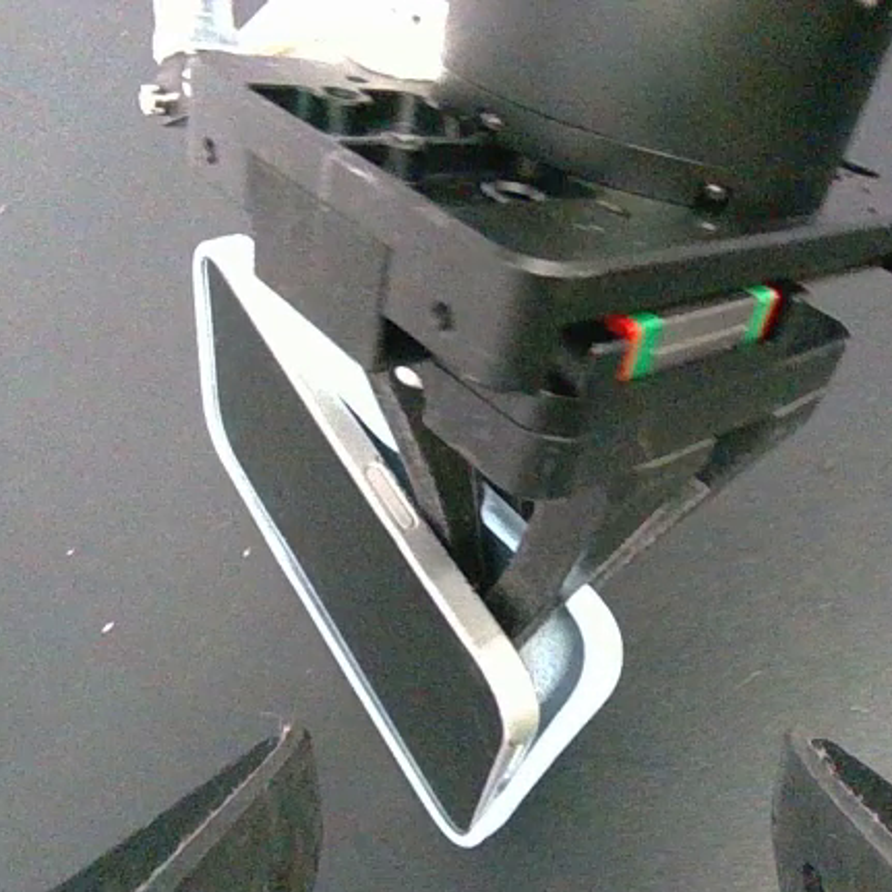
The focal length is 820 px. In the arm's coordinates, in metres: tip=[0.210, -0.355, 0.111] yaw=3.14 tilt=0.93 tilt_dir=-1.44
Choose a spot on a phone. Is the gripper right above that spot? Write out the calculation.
Phone: pixel (342, 539)
Where the gripper would land: (628, 848)
Gap right in the picture ~ -0.055 m
Gap up in the picture ~ 0.060 m
Picture right, in the arm's axes = (cos(yaw), sin(yaw)) = (cos(3.14), sin(3.14)) = (-1.000, 0.002)
Picture up, in the arm's axes = (-sin(yaw), cos(yaw)) = (-0.002, -1.000)
Move = gap right * picture right + gap up * picture up = -0.055 * (-1.000, 0.002) + 0.060 * (-0.002, -1.000) = (0.055, -0.060) m
New position = tip + move = (0.210, -0.355) + (0.055, -0.060) = (0.265, -0.415) m
Distance to move = sqrt(0.055**2 + (-0.060)**2) = 0.081 m
Lined up (within 0.02 m)? 0.081 >= 0.02, so no
